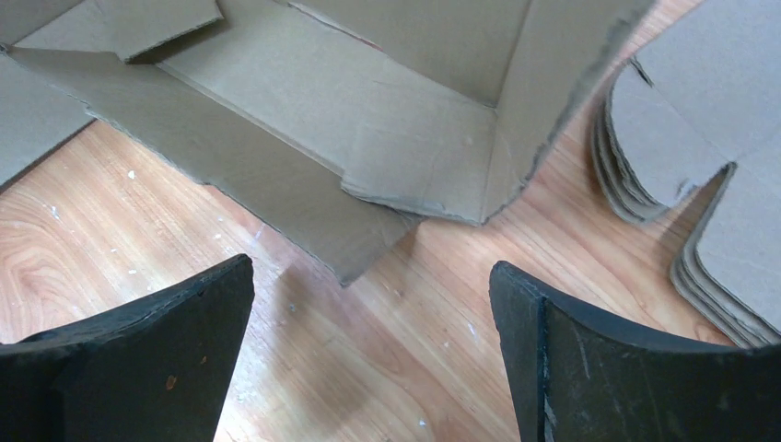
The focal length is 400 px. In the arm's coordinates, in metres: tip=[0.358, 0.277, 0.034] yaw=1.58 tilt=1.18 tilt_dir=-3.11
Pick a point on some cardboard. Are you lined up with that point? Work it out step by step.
Cardboard: at (687, 123)
Where the gripper would land if lowered vertically: (370, 266)
Gap right in the picture ≈ 0.131 m
Gap up in the picture ≈ 0.059 m
Picture right, in the arm's axes = (cos(yaw), sin(yaw)) = (cos(1.58), sin(1.58)) = (-0.009, 1.000)
Picture up, in the arm's axes = (-sin(yaw), cos(yaw)) = (-1.000, -0.009)
Move = gap right × picture right + gap up × picture up = 0.131 × (-0.009, 1.000) + 0.059 × (-1.000, -0.009) = (-0.060, 0.130) m
New position = tip + move = (0.358, 0.277) + (-0.060, 0.130) = (0.298, 0.407) m
Length of the move = √((-0.060)² + 0.130²) = 0.143 m
Lined up (within 0.02 m)? 0.143 ≥ 0.02, so no
